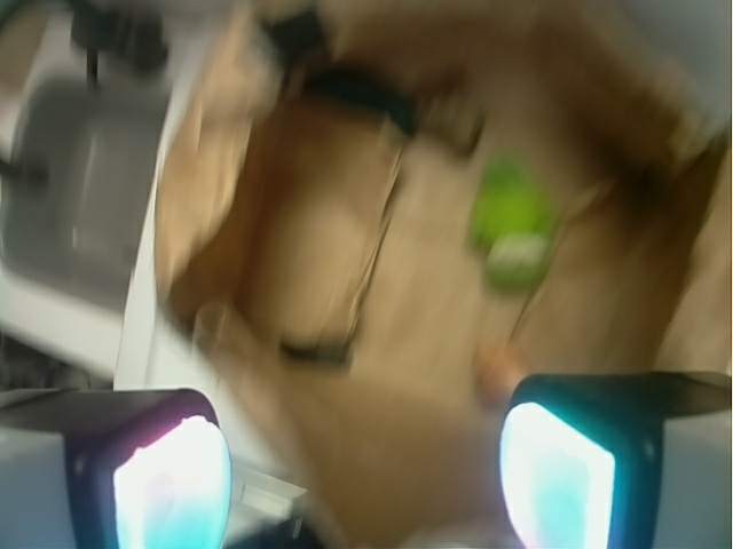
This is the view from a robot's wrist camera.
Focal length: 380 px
Between pixel 446,189 and pixel 617,31, the more distant from the lens is pixel 446,189.
Looking at pixel 246,448 and pixel 682,98, what sits nearer the lens is pixel 682,98.
Pixel 701,343 is at a depth of 128 mm.
The depth gap between pixel 687,328 and the farther pixel 267,180 is 127 mm.
The distance of pixel 617,31 from pixel 246,448 is about 324 mm.
The real-world distance between pixel 701,343 and pixel 267,180 is approximately 245 mm.
